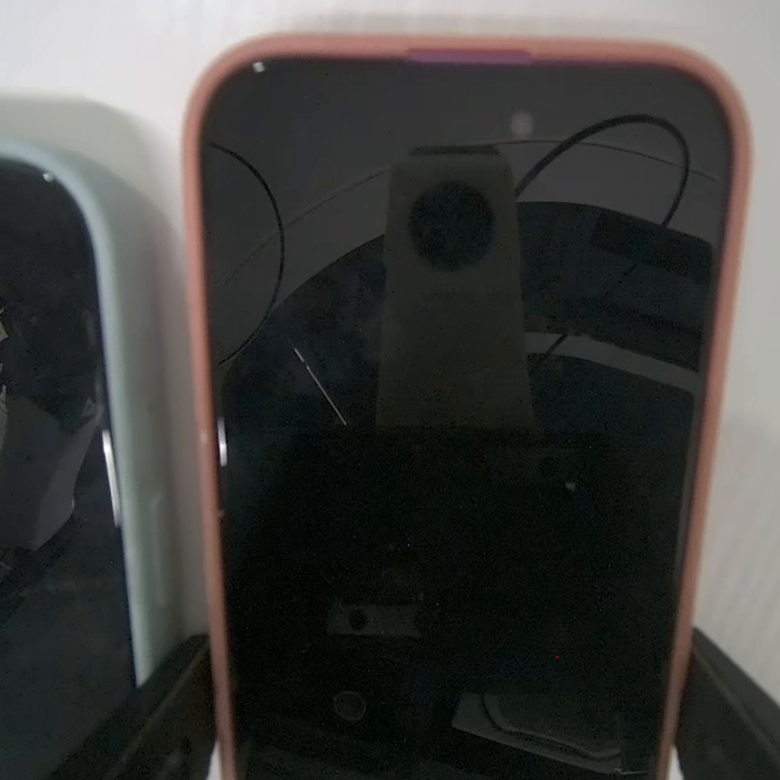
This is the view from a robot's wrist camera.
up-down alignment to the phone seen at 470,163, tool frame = 3 inches up
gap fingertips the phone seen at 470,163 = 3 inches
